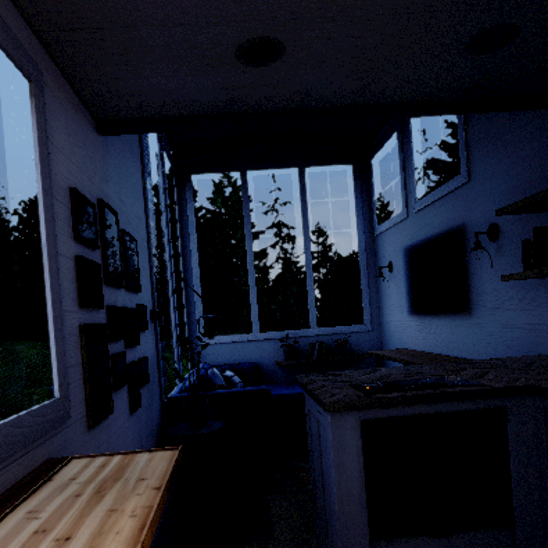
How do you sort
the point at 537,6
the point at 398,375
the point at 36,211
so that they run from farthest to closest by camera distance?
the point at 36,211, the point at 398,375, the point at 537,6

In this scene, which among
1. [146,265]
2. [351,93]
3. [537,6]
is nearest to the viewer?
[537,6]

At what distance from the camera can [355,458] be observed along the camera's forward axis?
2.00 metres

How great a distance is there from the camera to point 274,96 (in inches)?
94.3

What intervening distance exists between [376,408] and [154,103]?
1864 mm

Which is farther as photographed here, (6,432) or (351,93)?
(351,93)

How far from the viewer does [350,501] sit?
1.98 metres

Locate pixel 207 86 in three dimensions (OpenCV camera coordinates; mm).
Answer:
(-327, -881, 2232)

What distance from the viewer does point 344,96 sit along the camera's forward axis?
2478 mm

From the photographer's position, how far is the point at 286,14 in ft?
5.88

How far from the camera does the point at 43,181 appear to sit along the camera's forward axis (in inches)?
63.0

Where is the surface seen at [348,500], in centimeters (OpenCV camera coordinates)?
(35, 106, 198)

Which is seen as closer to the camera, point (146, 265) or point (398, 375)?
point (398, 375)

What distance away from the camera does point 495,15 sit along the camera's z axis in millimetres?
1946

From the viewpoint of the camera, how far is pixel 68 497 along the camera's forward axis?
107cm

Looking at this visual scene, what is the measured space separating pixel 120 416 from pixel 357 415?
1.27 meters

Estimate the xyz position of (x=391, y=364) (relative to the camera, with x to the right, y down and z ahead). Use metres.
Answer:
(1.61, 1.27, 6.10)

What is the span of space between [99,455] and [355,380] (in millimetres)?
1570

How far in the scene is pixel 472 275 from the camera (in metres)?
4.03

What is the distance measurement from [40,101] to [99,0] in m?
0.40

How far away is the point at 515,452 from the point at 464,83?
1871mm

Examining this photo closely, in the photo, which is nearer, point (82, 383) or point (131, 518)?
point (131, 518)

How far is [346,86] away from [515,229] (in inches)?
73.9
